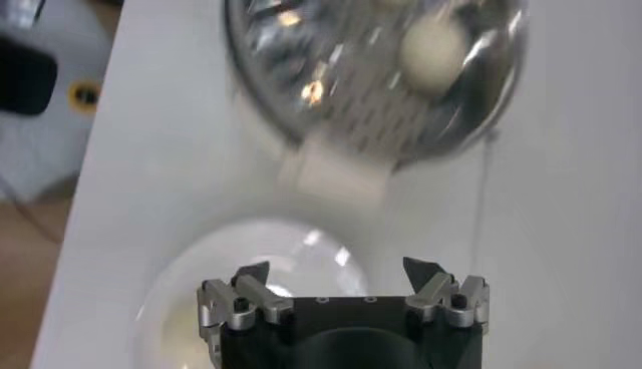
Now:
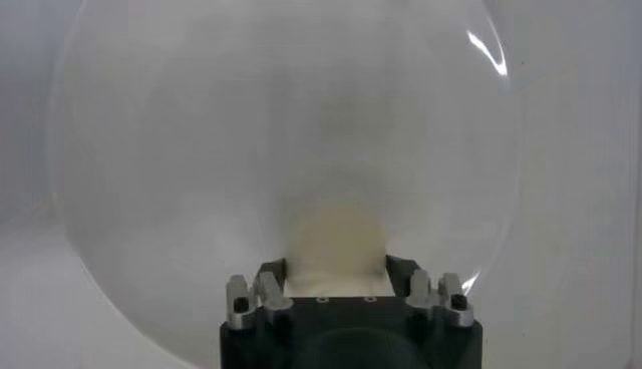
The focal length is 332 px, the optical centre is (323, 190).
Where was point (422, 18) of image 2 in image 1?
[331, 276]
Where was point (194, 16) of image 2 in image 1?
[219, 264]
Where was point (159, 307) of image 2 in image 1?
out of view
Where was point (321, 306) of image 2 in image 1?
on the gripper
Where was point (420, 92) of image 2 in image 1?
hidden
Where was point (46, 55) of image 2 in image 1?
[148, 270]
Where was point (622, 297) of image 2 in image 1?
out of view
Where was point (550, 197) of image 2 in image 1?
out of view
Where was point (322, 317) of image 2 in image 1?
on the gripper
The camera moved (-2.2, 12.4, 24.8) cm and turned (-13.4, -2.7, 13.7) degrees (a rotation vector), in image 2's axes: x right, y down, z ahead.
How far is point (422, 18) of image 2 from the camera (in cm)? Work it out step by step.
Same point in image 1: (331, 276)
Lens distortion: small
With the camera's turn undone = (331, 276) rotated by (13.4, 2.7, -13.7) degrees = (357, 191)
Parallax in y = 191 - 18 = 173 px
Pixels from centre = 191 - 190 = 1 px
Depth = (focal length * move down - pixels from centre * move ahead) / parallax = (332 * 12.4 - 1 * 24.8) / 173 = (4116.8 - 24.8) / 173 = 4092 / 173 = 23.7 cm
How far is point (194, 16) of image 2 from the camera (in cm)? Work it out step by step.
Same point in image 1: (219, 264)
Lens distortion: small
With the camera's turn undone = (219, 264) rotated by (13.4, 2.7, -13.7) degrees = (249, 205)
Parallax in y = 205 - 16 = 189 px
Pixels from centre = 205 - 190 = 15 px
Depth = (focal length * move down - pixels from centre * move ahead) / parallax = (332 * 12.4 - 15 * 24.8) / 189 = (4116.8 - 372) / 189 = 3744.8 / 189 = 19.8 cm
